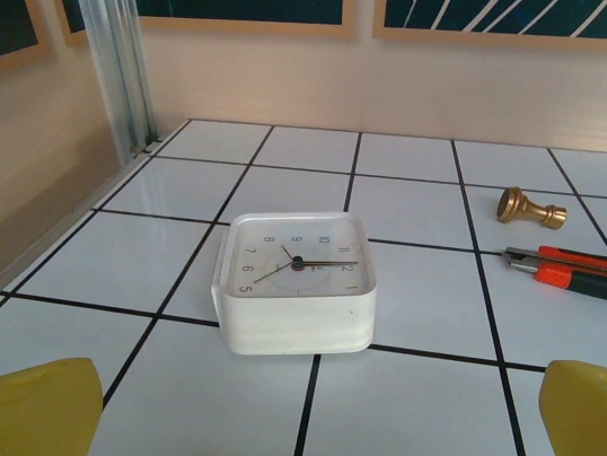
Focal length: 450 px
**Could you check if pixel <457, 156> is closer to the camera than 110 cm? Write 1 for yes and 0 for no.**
1

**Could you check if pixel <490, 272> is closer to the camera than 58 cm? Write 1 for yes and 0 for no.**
1

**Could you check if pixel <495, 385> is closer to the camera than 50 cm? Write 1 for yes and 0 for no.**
1

